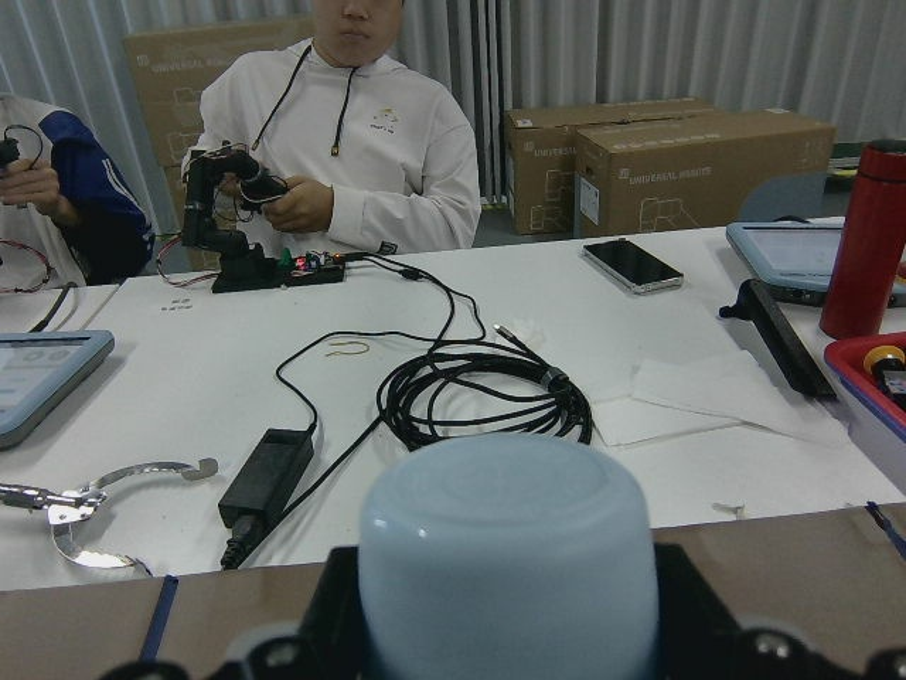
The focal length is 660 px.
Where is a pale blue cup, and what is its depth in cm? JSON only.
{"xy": [507, 548], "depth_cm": 10.5}
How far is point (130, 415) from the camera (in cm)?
73.1
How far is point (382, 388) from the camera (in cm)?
72.3
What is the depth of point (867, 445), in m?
0.61
